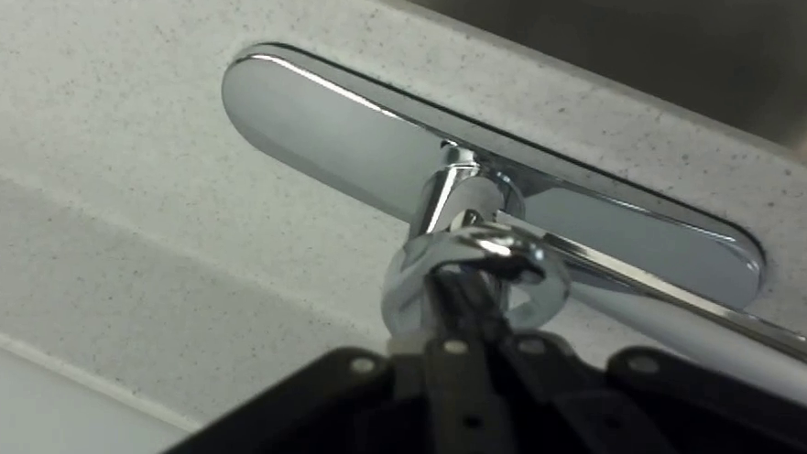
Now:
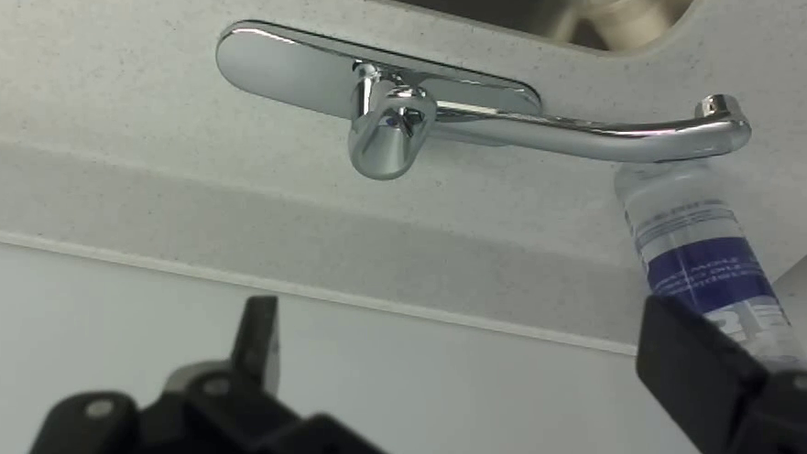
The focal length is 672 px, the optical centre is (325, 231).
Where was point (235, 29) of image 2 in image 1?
[252, 54]
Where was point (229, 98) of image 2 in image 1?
[244, 157]
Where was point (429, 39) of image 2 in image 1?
[573, 122]
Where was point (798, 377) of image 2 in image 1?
on the gripper
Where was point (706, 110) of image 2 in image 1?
out of view
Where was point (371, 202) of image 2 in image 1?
hidden
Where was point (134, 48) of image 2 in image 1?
[114, 62]
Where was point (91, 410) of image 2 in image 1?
on the gripper
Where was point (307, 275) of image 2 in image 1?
hidden
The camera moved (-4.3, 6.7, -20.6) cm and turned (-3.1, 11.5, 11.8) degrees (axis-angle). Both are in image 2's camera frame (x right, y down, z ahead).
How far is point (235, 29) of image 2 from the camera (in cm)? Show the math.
In image 1: (252, 54)
Lens distortion: small
Corrected for the turn = (252, 54) rotated by (3.1, -11.5, -11.8) degrees = (67, 39)
Parallax in x = 67 - 235 = -168 px
Pixels from centre = 67 - 325 = -258 px
Depth = (focal length * move right - pixels from centre * move ahead) / parallax = (672 * (-4.3) - (-258) * (-20.6)) / (-168) = (-2889.6 - 5314.8) / (-168) = -8204.4 / (-168) = 48.8 cm
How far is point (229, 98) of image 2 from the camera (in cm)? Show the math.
In image 1: (244, 157)
Lens distortion: small
Corrected for the turn = (244, 157) rotated by (3.1, -11.5, -11.8) degrees = (83, 149)
Parallax in x = 83 - 229 = -146 px
Pixels from centre = 83 - 325 = -242 px
Depth = (focal length * move right - pixels from centre * move ahead) / parallax = (672 * (-4.3) - (-242) * (-20.6)) / (-146) = (-2889.6 - 4985.2) / (-146) = -7874.8 / (-146) = 53.9 cm
